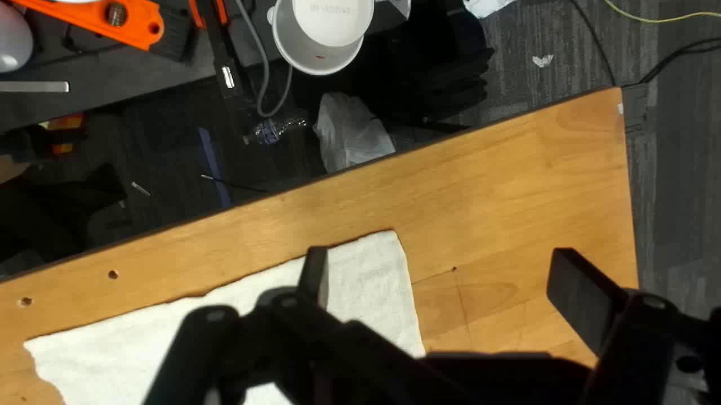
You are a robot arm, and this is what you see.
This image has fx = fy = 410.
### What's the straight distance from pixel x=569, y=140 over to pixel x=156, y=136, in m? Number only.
1.074

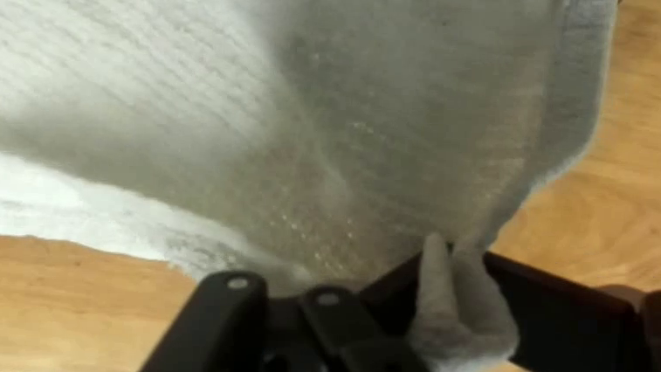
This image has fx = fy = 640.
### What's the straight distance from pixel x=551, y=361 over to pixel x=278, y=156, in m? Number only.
0.126

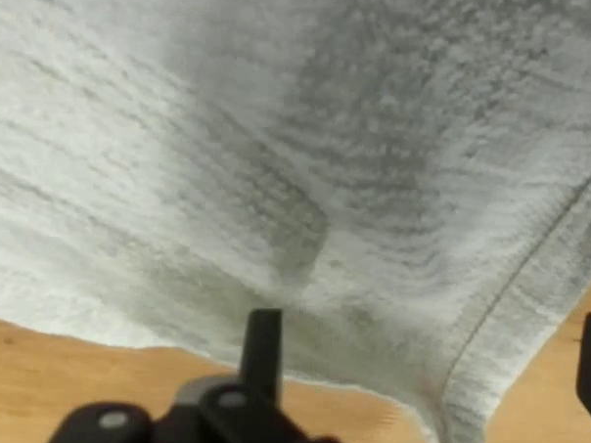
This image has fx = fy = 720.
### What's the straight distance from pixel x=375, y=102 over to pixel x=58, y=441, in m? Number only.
0.089

